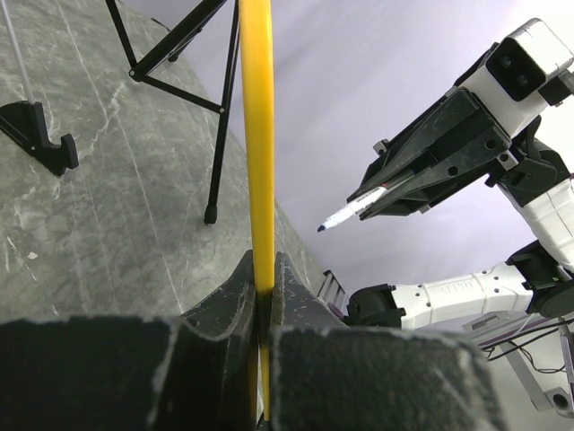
Input: Would you say the spot at (444, 293) or the spot at (59, 170) is farther from the camera?
Output: the spot at (444, 293)
Input: How far does the spot at (173, 14) sit from the spot at (426, 266)? (in cm)
Output: 83.8 centimetres
Input: How far apart are the spot at (444, 293) and the spot at (277, 231) in real space, point to point? (in cm)
Output: 34.4 centimetres
Input: Let me know the depth of the spot at (100, 219). (in cm)
Output: 35.0 centimetres
Input: What's the distance to the spot at (173, 14) from the camera position? (in cm)
Output: 82.3 centimetres
